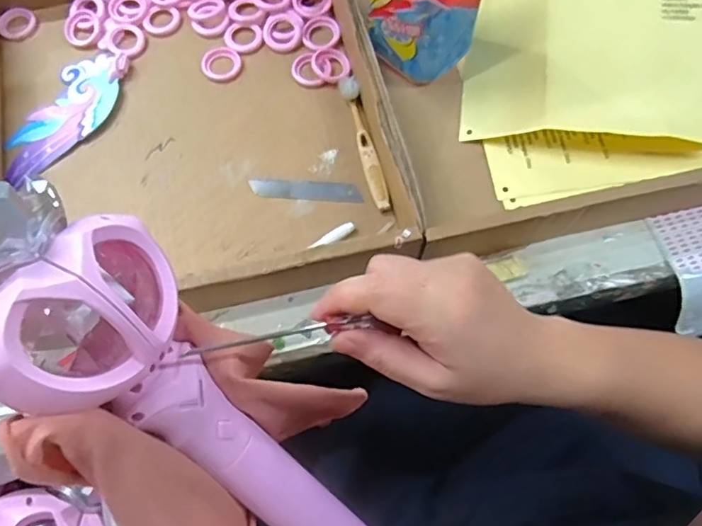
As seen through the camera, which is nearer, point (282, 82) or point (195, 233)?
point (195, 233)

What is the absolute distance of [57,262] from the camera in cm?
22.8

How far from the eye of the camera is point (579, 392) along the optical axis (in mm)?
306

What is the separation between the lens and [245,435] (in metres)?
0.289

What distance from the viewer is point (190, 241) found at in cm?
47.9

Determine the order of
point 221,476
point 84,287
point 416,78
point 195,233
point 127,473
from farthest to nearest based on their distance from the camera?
point 416,78, point 195,233, point 221,476, point 127,473, point 84,287

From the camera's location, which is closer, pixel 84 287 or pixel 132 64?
pixel 84 287

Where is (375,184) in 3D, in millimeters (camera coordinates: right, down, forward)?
(20, -68, 489)

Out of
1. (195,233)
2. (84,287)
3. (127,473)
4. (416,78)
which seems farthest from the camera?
(416,78)

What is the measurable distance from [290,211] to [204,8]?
24.4 centimetres

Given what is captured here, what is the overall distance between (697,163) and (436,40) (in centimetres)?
25.3

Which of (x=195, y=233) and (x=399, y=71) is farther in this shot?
(x=399, y=71)

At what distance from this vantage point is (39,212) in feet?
0.783

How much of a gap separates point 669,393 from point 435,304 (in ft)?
0.545

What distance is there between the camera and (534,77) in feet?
1.656

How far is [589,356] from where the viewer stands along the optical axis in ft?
1.007

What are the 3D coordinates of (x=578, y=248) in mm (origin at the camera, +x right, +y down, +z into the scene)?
(192, -11, 480)

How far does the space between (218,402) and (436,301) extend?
122 millimetres

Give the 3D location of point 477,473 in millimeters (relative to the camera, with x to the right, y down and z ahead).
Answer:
(117, 196, 510)

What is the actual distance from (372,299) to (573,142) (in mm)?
329

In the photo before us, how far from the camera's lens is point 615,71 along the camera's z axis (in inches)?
19.77

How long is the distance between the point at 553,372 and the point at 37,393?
0.810 ft

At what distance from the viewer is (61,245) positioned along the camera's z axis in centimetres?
23.5
